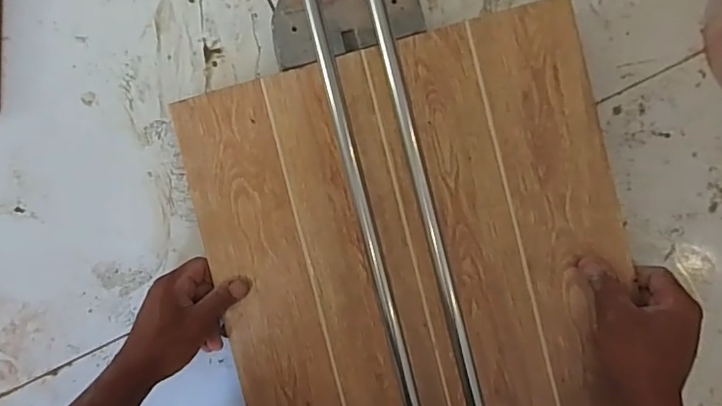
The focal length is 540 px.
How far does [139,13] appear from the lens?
558 millimetres

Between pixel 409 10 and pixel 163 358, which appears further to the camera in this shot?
pixel 409 10

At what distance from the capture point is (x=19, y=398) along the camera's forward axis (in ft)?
1.80

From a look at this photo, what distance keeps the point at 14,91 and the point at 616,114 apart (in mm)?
624

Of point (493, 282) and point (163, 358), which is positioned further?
point (493, 282)

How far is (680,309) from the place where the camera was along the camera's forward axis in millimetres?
485

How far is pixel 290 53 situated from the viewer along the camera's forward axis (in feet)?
1.74

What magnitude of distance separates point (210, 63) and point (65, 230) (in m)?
0.24

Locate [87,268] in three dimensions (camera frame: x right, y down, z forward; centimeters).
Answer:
(-29.3, 7.0, 54.8)

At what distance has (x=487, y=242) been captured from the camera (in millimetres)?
529

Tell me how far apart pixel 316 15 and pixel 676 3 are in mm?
364

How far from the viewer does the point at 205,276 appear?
0.52 meters

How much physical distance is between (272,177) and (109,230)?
191 millimetres

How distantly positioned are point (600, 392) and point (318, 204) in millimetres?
325

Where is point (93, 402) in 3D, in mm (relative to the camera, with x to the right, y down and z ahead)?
(-226, 168, 425)

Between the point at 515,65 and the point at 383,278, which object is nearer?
the point at 383,278

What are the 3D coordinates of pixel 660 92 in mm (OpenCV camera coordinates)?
(295, -108, 568)

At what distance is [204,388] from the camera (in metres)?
0.55

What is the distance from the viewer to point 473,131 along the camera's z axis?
0.53 metres

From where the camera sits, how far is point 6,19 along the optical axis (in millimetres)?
552

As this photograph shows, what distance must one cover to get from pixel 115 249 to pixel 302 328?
0.721 ft
